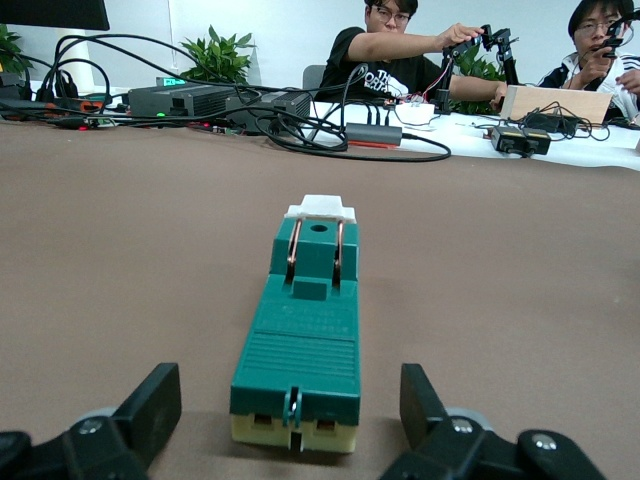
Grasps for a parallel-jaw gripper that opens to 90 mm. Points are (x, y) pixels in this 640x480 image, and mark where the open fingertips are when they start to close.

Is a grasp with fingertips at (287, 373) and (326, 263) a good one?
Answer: No

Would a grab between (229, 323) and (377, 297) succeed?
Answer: Yes

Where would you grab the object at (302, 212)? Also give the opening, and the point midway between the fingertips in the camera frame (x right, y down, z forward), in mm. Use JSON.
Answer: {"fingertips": [[243, 303], [378, 315]], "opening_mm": 65, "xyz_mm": [-6, 31, 185]}

